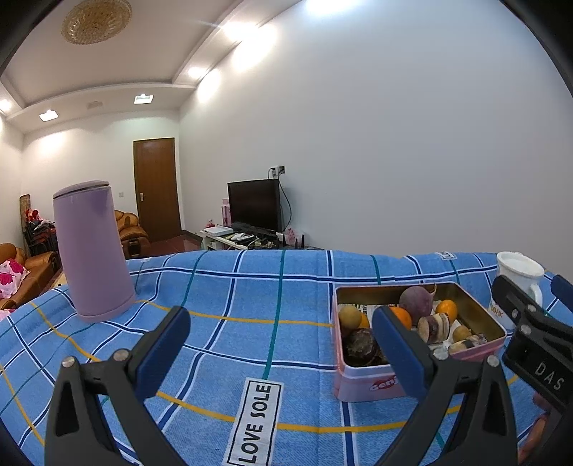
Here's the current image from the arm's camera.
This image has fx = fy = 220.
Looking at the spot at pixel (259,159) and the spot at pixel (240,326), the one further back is the spot at pixel (259,159).
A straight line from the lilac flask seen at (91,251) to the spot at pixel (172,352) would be 0.31 m long.
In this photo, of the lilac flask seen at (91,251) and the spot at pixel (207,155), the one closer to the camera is the lilac flask seen at (91,251).
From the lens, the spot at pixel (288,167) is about 1.79 m away.
